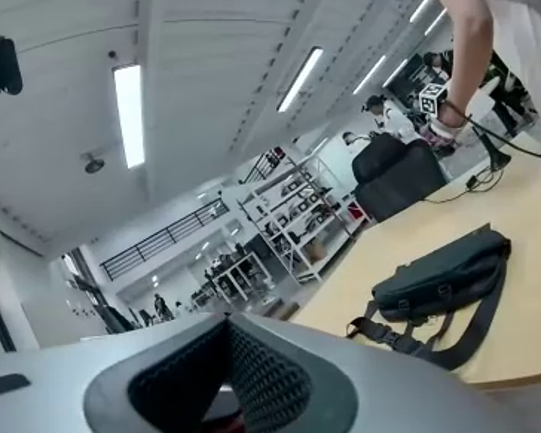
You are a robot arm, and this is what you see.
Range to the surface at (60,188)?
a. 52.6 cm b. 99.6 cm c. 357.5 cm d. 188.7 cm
d
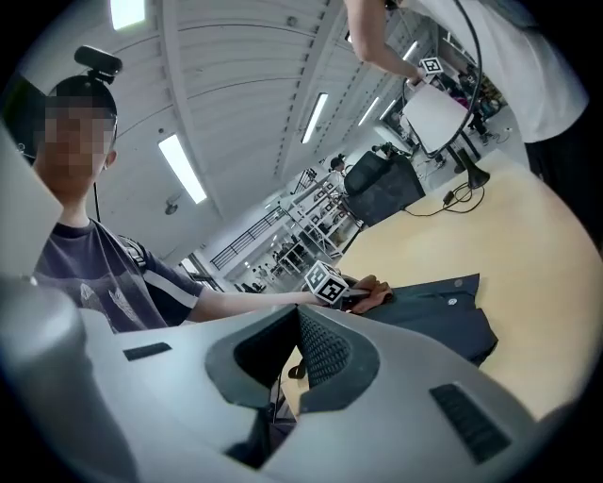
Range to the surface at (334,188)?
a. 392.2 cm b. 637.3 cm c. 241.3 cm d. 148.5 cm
a
